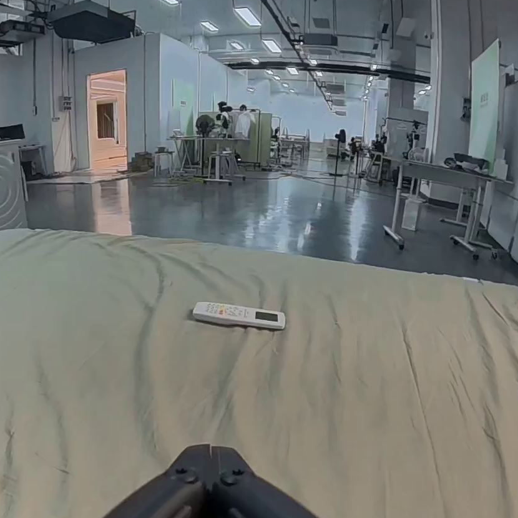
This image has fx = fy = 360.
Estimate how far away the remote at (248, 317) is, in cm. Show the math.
Physical size: about 15.8 cm
Endpoints: (193, 310), (284, 322)
Size in pixels = sqrt((284 - 193)^2 + (322 - 310)^2) = 92 px
Depth = focal length * physical size / size in pixels = 360 * 15.8 / 92 = 61.8 cm
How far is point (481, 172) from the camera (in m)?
2.354
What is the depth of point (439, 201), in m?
4.737
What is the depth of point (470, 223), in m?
2.865
